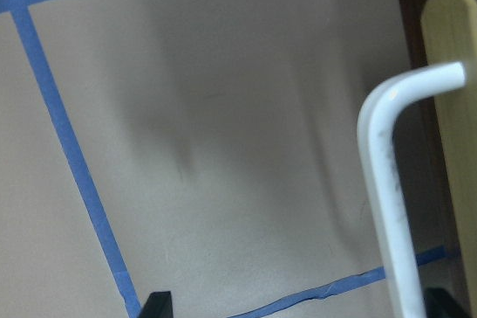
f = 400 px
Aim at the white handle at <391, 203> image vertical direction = Up.
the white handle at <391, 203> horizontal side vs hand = Right.
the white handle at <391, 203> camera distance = 12.1 cm.
